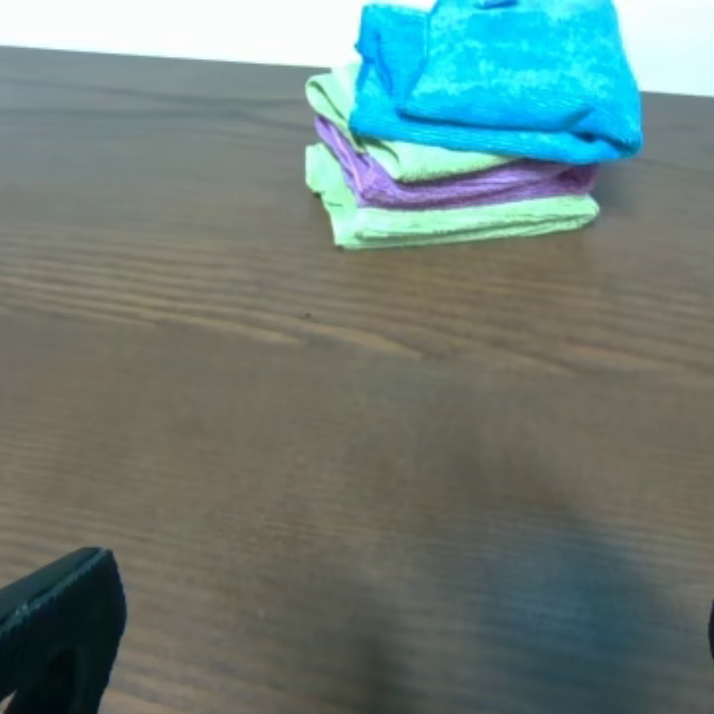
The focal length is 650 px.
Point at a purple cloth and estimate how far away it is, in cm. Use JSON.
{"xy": [524, 179], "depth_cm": 36.0}
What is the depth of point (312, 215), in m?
0.404
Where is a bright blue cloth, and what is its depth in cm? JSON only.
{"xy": [498, 78], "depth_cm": 32.6}
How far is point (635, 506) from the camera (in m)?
0.259
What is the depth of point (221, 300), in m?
0.344
